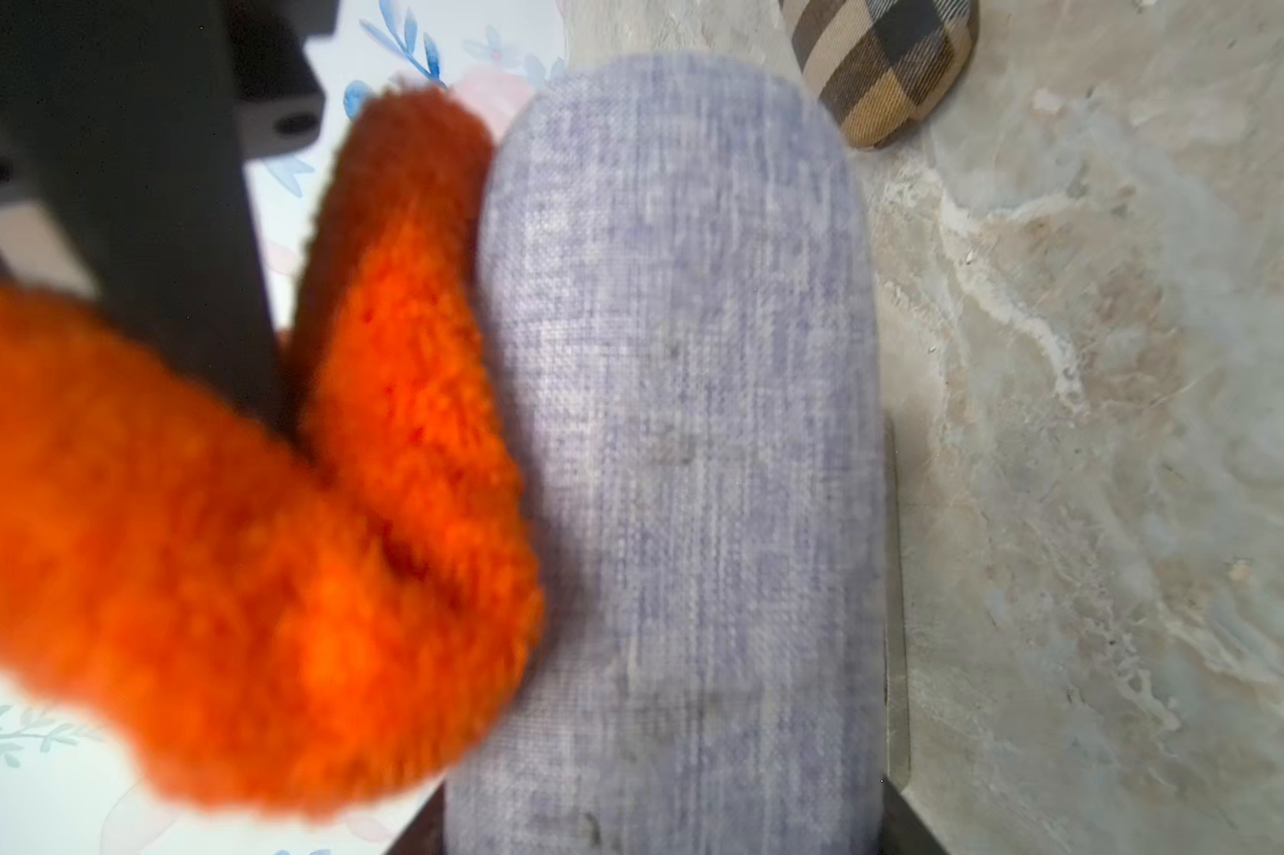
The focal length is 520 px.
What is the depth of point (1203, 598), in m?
0.144
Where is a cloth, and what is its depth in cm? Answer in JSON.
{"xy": [274, 573], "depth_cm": 5.2}
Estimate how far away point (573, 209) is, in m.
0.065
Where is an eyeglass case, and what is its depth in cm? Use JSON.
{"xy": [679, 477], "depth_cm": 6.2}
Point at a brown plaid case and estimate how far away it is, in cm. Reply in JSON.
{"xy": [887, 72], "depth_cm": 18.9}
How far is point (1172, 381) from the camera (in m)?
0.148
